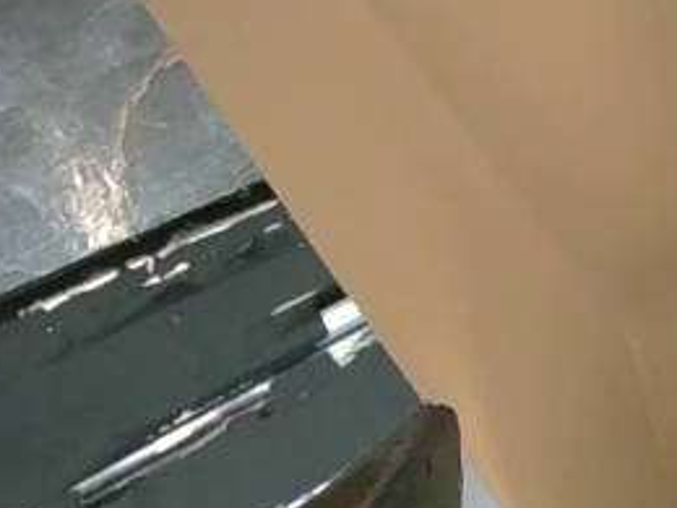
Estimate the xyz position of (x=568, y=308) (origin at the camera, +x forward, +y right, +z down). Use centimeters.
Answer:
(14.9, 3.1, 0.7)

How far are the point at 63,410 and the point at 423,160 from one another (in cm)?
23.4

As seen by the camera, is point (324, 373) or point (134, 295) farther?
point (324, 373)

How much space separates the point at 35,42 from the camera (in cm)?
33.7

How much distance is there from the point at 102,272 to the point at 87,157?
0.119 ft

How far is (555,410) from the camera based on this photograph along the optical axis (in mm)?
157

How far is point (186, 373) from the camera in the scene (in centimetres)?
39.2

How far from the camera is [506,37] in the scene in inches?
5.75

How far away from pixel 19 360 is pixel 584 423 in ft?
0.80

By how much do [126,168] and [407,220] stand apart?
0.20 m

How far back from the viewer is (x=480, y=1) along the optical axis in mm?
148

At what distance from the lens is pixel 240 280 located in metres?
0.40

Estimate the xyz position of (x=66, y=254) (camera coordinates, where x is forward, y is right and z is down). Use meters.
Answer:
(0.360, -0.076, 0.000)

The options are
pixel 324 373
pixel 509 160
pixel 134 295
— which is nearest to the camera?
pixel 509 160

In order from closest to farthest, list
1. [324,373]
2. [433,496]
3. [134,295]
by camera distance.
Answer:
[433,496] → [134,295] → [324,373]

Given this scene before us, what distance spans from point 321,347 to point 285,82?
0.770 ft

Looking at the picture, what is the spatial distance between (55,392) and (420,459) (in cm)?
26.7

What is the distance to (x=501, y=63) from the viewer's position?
0.15m

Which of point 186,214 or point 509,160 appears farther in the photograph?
point 186,214

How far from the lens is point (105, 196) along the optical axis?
0.36m

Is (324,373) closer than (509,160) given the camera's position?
No

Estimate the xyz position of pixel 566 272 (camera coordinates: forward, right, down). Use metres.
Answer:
(0.148, 0.030, 0.002)

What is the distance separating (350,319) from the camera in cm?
42.4
